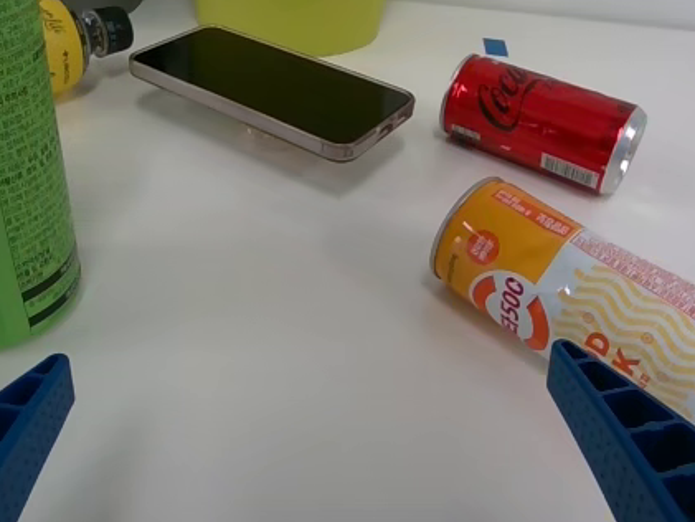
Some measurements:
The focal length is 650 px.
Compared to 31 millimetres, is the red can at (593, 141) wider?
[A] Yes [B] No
A
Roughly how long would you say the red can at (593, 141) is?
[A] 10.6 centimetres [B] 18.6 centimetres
A
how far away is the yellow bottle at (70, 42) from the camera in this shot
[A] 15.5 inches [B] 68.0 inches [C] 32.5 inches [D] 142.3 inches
A
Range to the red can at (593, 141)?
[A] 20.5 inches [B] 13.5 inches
B
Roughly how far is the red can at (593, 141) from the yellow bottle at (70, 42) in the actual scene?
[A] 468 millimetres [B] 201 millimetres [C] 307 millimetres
C
